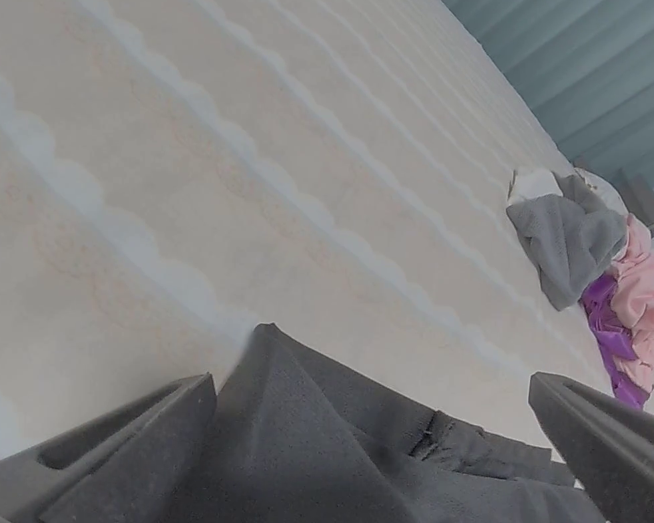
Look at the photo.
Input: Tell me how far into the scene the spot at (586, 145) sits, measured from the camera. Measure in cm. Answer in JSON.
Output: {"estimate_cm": 123}
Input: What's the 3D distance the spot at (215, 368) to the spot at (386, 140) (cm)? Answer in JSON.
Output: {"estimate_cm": 21}
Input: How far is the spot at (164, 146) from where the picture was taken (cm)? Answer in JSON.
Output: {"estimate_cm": 14}
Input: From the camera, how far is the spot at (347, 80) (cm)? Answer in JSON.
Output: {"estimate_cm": 26}
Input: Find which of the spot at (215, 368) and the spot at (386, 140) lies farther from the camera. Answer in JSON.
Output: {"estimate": "spot at (386, 140)"}
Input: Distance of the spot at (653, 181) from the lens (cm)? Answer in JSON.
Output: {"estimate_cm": 118}
